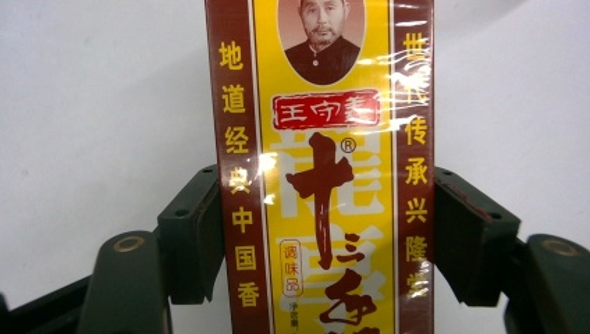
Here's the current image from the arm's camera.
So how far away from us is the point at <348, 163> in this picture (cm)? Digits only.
7.3
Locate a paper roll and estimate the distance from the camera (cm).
not in frame
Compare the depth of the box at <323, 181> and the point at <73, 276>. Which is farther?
point at <73, 276>
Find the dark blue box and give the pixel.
no dark blue box in view
